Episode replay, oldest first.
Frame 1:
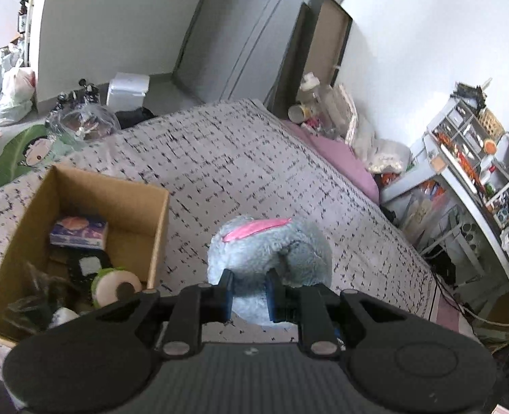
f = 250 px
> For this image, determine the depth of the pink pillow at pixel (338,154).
690mm.
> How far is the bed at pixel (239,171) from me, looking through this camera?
476mm.
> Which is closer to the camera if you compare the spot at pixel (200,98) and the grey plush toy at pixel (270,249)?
The grey plush toy at pixel (270,249).
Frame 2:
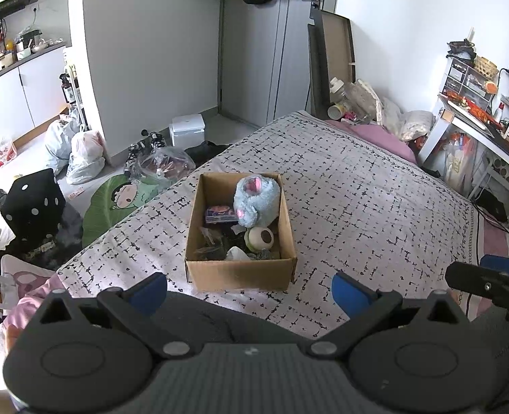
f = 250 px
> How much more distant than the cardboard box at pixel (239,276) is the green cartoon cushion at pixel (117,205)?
753mm.
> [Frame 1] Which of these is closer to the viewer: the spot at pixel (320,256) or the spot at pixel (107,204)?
The spot at pixel (320,256).
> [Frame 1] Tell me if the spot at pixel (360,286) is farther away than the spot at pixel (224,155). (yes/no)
No.
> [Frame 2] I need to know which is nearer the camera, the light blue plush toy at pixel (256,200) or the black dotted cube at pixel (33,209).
The light blue plush toy.
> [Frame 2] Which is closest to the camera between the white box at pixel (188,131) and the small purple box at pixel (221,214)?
The small purple box.
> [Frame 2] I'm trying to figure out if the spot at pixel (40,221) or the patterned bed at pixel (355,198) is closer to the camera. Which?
The patterned bed at pixel (355,198).
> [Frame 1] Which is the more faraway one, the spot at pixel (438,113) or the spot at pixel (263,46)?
The spot at pixel (263,46).
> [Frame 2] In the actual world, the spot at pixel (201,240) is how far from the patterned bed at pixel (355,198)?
379mm.
